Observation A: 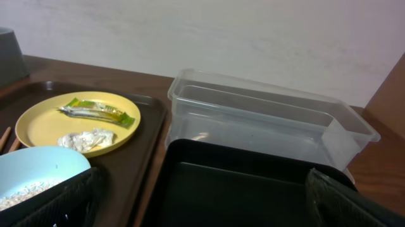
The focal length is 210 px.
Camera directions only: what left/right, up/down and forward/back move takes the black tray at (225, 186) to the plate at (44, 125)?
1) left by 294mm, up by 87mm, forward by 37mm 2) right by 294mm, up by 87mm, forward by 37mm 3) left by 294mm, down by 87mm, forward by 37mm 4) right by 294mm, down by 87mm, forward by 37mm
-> 1
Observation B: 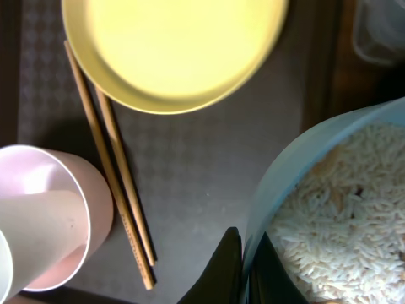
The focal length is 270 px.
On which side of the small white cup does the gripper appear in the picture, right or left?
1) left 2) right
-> 2
